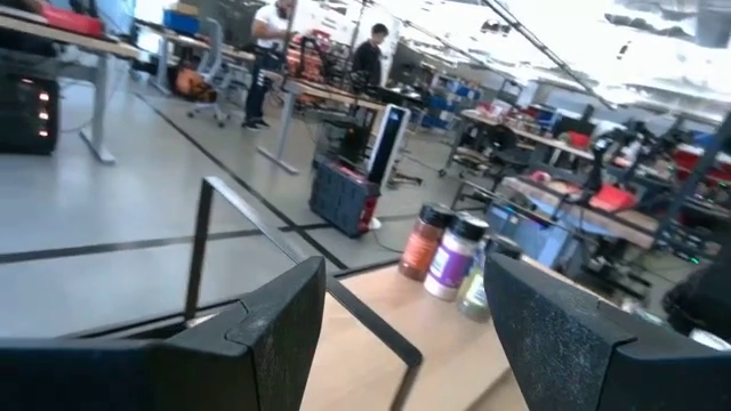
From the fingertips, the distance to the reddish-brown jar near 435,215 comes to 37.9 centimetres.
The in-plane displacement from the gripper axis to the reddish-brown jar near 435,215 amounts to 7.7 centimetres right and 11.6 centimetres down.
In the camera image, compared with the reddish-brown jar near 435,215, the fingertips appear lower.
